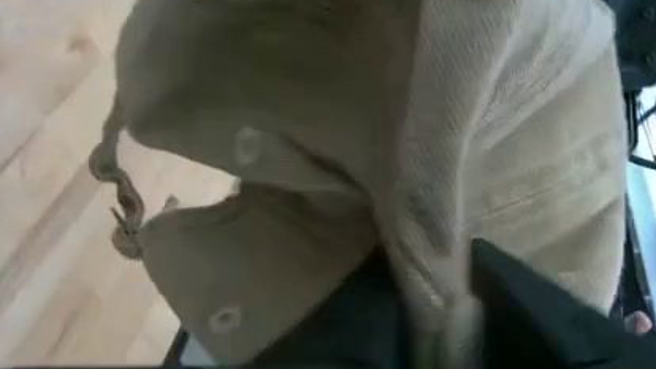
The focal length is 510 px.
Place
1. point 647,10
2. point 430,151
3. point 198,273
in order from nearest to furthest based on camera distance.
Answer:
point 430,151, point 198,273, point 647,10

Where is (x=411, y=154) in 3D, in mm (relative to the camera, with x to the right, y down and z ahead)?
(15, -5, 88)

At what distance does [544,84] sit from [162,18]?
87 mm

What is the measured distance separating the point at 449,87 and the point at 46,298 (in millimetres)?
425

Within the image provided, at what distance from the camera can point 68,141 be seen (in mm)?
459

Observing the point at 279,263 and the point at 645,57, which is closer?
the point at 279,263

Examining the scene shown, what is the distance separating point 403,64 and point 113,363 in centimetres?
46.1

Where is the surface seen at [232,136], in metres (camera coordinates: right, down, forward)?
(-0.023, -0.012, 0.129)

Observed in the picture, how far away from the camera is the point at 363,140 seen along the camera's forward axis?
108 mm

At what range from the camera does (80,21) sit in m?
0.48

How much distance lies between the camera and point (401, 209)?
0.288 ft

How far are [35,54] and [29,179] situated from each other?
0.341 feet

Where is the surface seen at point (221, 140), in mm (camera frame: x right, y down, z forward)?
(-26, -11, 131)

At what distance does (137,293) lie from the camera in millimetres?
502

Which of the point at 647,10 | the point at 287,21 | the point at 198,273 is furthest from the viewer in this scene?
the point at 647,10

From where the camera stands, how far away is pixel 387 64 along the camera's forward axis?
0.10 m

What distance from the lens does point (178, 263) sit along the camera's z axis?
0.15 m

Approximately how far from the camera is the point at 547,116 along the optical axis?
10.8cm

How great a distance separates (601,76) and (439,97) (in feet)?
0.17

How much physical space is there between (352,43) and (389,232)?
41mm

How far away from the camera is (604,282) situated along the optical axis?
0.378ft

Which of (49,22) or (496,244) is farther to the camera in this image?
(49,22)

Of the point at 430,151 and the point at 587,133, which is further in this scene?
the point at 587,133
